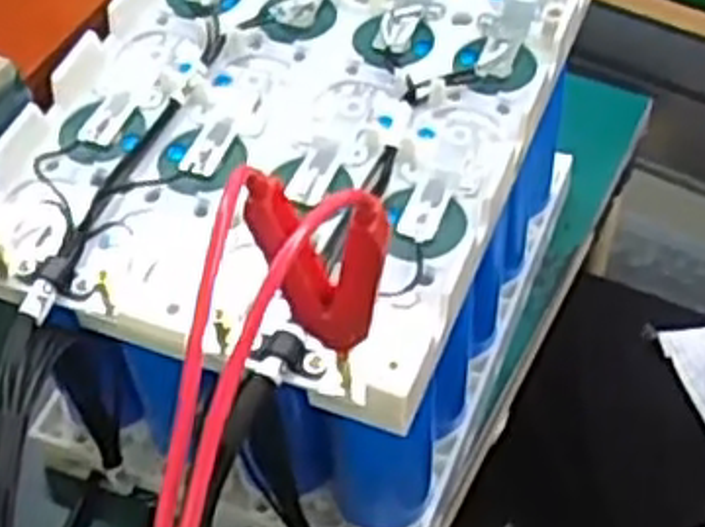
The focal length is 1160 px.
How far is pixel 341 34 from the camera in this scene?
46.6 cm

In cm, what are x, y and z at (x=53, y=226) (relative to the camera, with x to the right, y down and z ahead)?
(-10.5, -1.3, 40.9)

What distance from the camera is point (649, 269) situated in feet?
3.431

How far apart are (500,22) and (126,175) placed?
0.531 feet

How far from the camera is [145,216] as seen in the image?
1.350 ft

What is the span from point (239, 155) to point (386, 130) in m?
0.055

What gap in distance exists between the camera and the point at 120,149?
1.420ft

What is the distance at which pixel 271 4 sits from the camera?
47.0 cm

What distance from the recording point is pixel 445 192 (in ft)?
1.356

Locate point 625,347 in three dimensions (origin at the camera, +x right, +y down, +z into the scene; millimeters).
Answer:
(151, 46, 642)

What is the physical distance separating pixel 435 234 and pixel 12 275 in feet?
0.473

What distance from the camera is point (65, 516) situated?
20.08 inches

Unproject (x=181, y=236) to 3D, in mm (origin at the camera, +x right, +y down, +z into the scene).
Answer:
(-60, -10, 408)

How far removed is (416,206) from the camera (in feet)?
1.339

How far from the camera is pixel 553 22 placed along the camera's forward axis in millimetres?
449

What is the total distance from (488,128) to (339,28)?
0.081 meters
